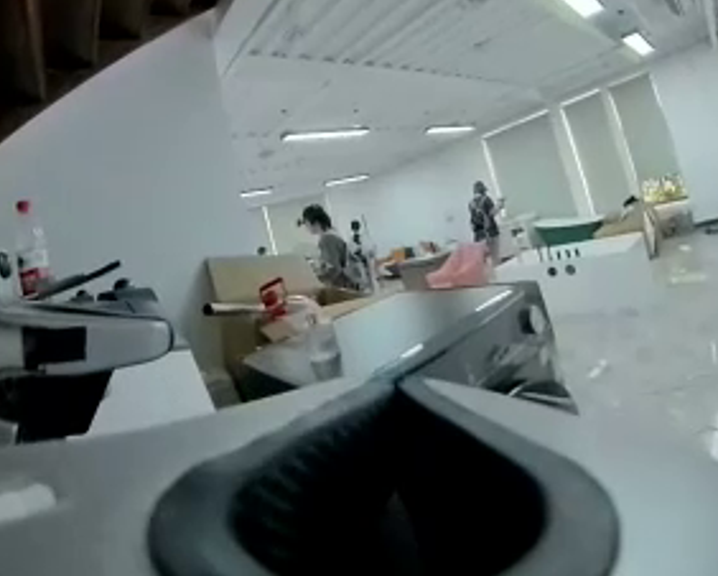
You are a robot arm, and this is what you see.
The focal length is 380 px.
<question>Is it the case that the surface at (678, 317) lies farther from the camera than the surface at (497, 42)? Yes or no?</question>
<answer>no</answer>
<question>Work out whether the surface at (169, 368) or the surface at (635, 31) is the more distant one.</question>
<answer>surface at (635, 31)</answer>
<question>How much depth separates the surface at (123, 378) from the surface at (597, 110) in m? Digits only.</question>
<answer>3.83</answer>
